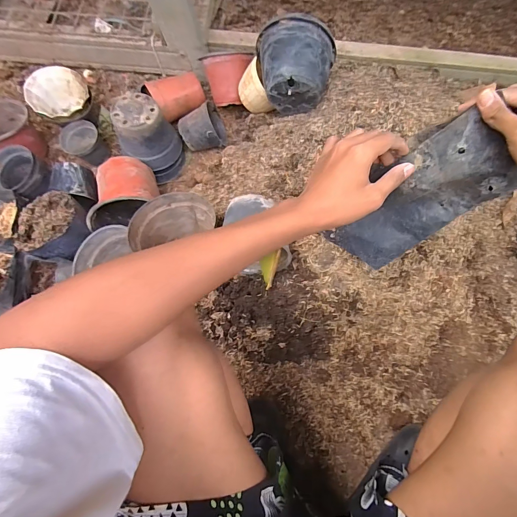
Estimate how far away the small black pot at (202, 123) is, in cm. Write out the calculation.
Edges: (201, 104), (224, 147)
Physical size ≈ 10.4 cm
Size in pixels = √((224 - 201)² + (147 - 104)²) = 49 px
Focal length ≈ 320 px
Depth = focal length × physical size / size in pixels = 320 × 10.4 / 49 = 67.9 cm
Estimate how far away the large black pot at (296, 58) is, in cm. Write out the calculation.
Edges: (296, 13), (296, 114)
Physical size ≈ 18.0 cm
Size in pixels = 114 - 13 = 101 px
Depth = focal length × physical size / size in pixels = 320 × 18.0 / 101 = 57.0 cm
